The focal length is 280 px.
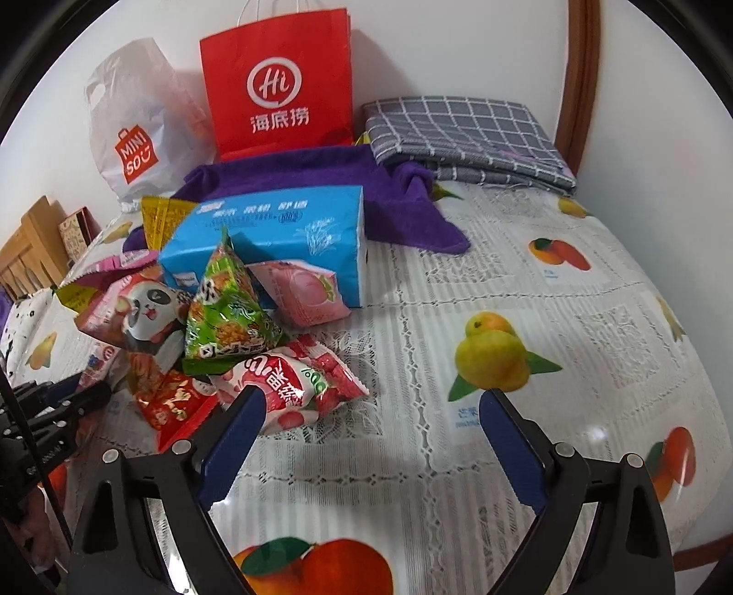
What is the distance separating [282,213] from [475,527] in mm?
221

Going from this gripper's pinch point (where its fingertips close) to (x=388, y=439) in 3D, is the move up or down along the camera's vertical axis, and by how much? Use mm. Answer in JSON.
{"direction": "down", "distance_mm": 30}

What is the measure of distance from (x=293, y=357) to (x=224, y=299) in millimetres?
50

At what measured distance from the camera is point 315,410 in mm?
129

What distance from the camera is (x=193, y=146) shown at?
1.122 feet

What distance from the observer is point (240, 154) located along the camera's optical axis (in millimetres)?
375

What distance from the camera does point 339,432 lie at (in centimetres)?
13.7

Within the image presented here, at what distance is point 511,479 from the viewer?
0.240ft

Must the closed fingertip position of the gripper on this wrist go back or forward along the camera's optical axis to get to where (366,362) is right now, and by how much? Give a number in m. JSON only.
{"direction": "forward", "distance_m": 0.039}

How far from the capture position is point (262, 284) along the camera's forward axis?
6.12 inches

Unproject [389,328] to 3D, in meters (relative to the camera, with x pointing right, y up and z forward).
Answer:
(0.011, -0.011, 0.187)

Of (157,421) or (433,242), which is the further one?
(433,242)

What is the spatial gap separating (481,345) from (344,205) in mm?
132

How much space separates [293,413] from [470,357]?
11.0cm

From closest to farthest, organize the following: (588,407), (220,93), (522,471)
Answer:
(522,471)
(588,407)
(220,93)

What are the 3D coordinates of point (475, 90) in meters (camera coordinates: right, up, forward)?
(0.203, 0.434, 0.400)

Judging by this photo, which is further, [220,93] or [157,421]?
[220,93]

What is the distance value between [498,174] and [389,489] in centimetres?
39.7

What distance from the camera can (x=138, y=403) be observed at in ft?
0.382

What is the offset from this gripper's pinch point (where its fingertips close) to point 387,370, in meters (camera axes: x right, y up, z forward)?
(0.008, 0.001, 0.035)

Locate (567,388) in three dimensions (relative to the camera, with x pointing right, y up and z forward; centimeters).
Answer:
(12.8, -5.1, 14.7)

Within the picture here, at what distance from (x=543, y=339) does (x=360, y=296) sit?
135mm

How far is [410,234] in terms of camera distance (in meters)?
0.245

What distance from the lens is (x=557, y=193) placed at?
35.8 centimetres

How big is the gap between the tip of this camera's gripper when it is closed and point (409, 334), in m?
0.062

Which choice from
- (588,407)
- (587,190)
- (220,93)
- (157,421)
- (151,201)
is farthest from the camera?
(587,190)

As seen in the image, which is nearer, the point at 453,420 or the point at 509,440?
the point at 509,440
